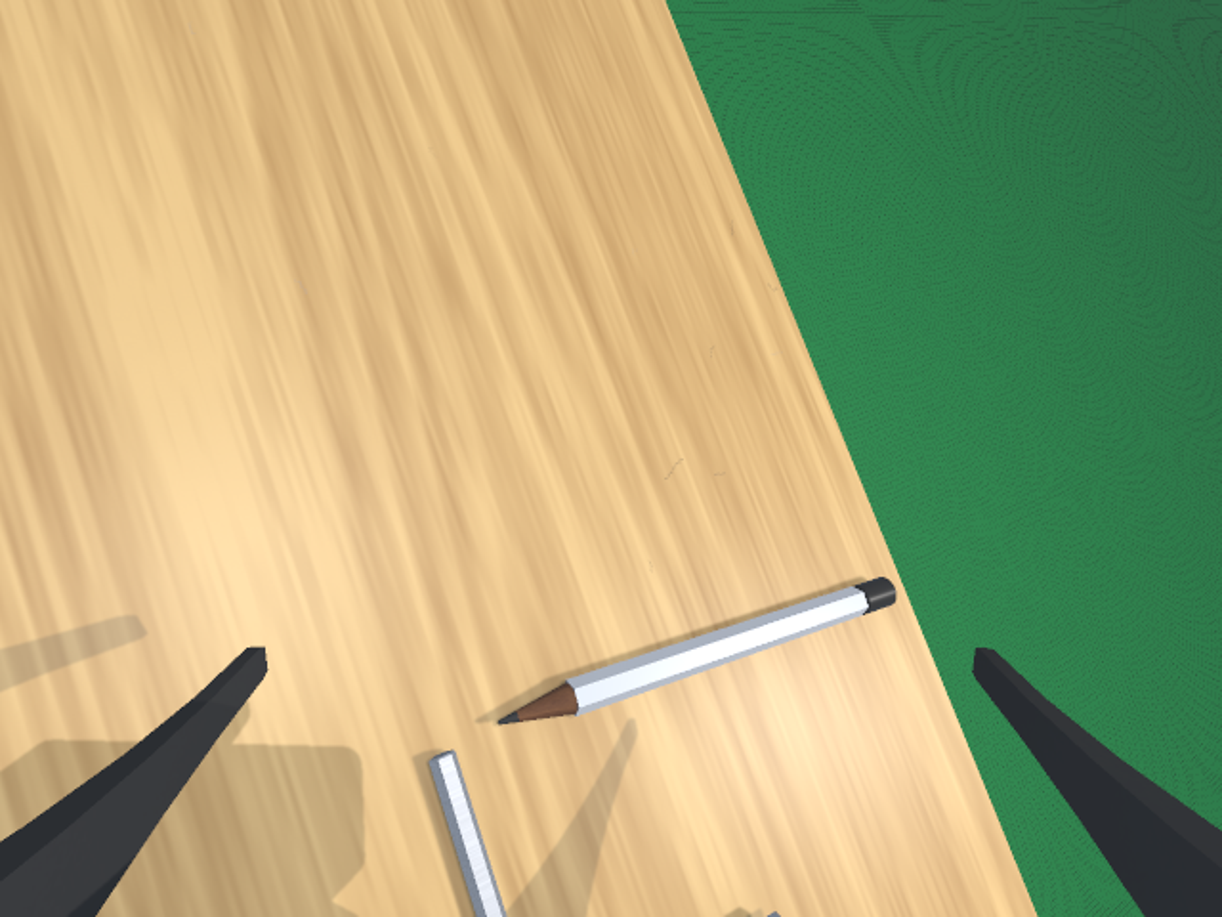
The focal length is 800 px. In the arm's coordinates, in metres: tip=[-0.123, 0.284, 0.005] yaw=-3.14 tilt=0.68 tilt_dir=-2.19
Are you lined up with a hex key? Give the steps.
Hex key: at (466, 835)
Going straight down, the gripper lands at: (448, 670)
Offset right in the image ~ 0.006 m
Offset up in the image ~ -0.039 m
Image right, in the arm's axes = (cos(yaw), sin(yaw)) = (cos(-3.14), sin(-3.14)) = (-1.000, -0.002)
Image up, in the arm's axes = (-sin(yaw), cos(yaw)) = (0.002, -1.000)
Move = offset right * image right + offset up * image up = 0.006 * (-1.000, -0.002) + (-0.039) * (0.002, -1.000) = (-0.006, 0.039) m
New position = tip + move = (-0.123, 0.284) + (-0.006, 0.039) = (-0.129, 0.323) m
Distance to move = sqrt((-0.006)**2 + 0.039**2) = 0.039 m
Lined up (within 0.02 m)? 0.039 >= 0.02, so no
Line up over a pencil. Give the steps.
Pencil: at (705, 652)
Going straight down, the gripper lands at: (448, 670)
Offset right in the image ~ 0.072 m
Offset up in the image ~ 0.005 m
Image right, in the arm's axes = (cos(yaw), sin(yaw)) = (cos(-3.14), sin(-3.14)) = (-1.000, -0.002)
Image up, in the arm's axes = (-sin(yaw), cos(yaw)) = (0.002, -1.000)
Move = offset right * image right + offset up * image up = 0.072 * (-1.000, -0.002) + 0.005 * (0.002, -1.000) = (-0.072, -0.005) m
New position = tip + move = (-0.123, 0.284) + (-0.072, -0.005) = (-0.195, 0.279) m
Distance to move = sqrt((-0.072)**2 + (-0.005)**2) = 0.072 m
Lined up to begin with (within 0.02 m)? 0.072 >= 0.02, so no
